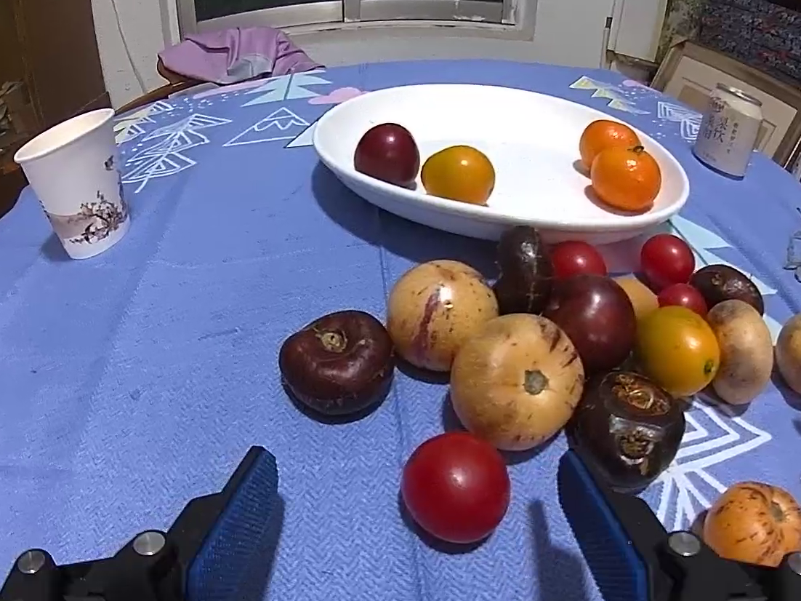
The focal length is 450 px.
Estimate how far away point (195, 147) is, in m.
0.349
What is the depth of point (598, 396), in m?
0.143
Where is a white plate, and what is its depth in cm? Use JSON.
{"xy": [530, 133], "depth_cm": 34.6}
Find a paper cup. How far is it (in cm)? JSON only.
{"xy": [69, 163], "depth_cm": 18.6}
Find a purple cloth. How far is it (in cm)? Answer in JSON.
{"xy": [231, 54], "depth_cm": 85.5}
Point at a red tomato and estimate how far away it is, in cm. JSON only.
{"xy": [457, 484], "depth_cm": 11.5}
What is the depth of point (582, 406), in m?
0.145
